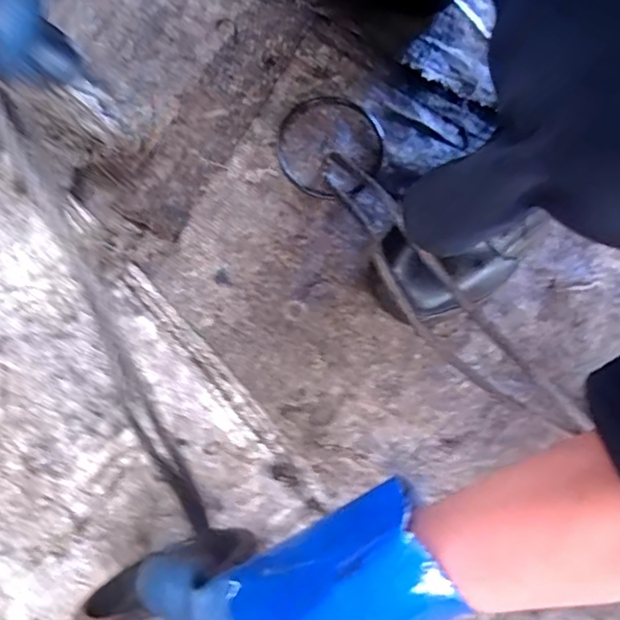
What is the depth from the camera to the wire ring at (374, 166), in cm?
56.4
